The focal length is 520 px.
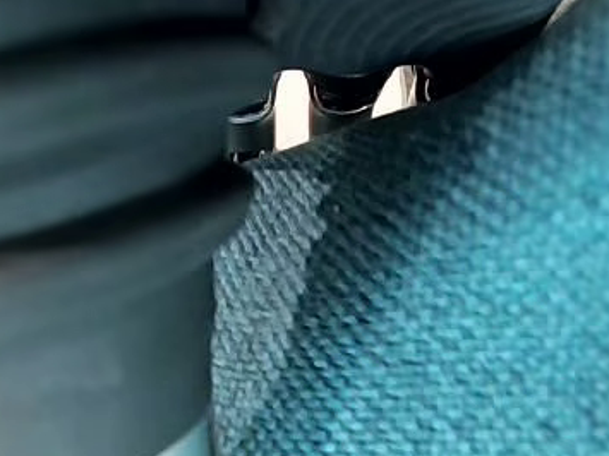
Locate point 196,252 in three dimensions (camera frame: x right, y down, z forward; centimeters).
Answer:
(-1.3, 0.3, 6.3)

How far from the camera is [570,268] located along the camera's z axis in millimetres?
106

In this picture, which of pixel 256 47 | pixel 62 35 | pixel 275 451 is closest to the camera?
pixel 62 35

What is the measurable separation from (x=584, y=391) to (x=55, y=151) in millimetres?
98

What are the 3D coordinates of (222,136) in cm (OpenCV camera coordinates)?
(-1.0, -1.1, 6.3)

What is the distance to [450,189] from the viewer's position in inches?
4.42

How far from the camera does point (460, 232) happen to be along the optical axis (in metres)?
0.11

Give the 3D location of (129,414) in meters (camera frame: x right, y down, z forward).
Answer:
(-0.024, 0.025, 0.068)

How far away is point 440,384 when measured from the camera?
0.335ft

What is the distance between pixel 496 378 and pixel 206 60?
0.08 m

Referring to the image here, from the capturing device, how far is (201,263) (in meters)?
0.07

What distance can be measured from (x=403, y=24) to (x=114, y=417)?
7.2cm

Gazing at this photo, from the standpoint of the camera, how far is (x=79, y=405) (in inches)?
2.55

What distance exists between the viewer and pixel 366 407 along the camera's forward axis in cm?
10.1

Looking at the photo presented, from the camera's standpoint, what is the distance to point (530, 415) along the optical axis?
0.10m

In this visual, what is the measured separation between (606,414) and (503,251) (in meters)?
0.04

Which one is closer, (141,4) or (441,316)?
(141,4)

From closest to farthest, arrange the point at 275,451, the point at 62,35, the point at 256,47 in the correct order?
the point at 62,35, the point at 256,47, the point at 275,451

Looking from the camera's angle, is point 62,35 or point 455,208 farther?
point 455,208

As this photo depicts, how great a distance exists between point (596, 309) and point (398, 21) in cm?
6.7

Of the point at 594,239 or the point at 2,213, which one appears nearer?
the point at 2,213

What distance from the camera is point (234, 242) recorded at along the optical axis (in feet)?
0.35

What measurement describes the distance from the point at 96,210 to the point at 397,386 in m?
0.07
